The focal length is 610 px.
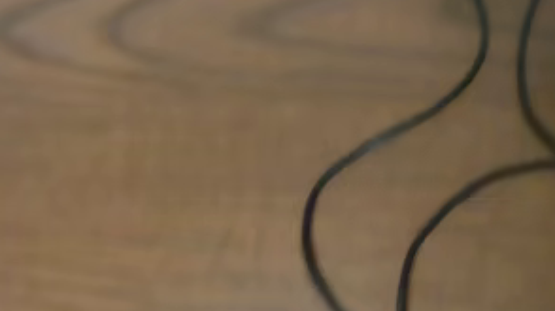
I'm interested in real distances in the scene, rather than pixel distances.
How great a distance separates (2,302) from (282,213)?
20.0 cm

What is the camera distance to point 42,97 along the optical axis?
46.3cm

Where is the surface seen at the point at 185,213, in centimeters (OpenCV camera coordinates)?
(-5.9, 3.9, 41.0)

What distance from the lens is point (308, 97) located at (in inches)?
16.18

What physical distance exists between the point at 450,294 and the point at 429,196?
61 millimetres

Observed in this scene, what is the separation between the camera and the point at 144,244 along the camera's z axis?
411 millimetres

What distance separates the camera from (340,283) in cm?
37.1

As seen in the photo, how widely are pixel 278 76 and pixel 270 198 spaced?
0.09 m

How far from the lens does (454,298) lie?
1.153 feet

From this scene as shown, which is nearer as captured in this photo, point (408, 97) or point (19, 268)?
point (408, 97)

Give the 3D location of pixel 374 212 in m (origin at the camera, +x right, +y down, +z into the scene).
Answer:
(0.061, 0.036, 0.378)

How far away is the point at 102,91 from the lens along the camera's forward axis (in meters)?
0.45

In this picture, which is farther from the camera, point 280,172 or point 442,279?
point 280,172

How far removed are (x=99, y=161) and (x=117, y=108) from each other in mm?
39

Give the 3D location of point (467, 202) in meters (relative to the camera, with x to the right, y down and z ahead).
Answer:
(0.117, 0.029, 0.365)

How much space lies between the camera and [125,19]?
1.520 ft

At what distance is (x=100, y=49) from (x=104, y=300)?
0.588 feet

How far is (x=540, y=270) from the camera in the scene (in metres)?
0.34

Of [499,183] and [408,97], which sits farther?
[408,97]

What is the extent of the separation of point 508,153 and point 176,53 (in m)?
0.24

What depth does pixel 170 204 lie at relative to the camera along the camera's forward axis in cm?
41.5

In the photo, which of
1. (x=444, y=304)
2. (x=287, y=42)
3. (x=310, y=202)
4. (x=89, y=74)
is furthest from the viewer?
(x=89, y=74)

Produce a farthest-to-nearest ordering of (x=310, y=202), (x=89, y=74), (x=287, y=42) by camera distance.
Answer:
(x=89, y=74) → (x=287, y=42) → (x=310, y=202)
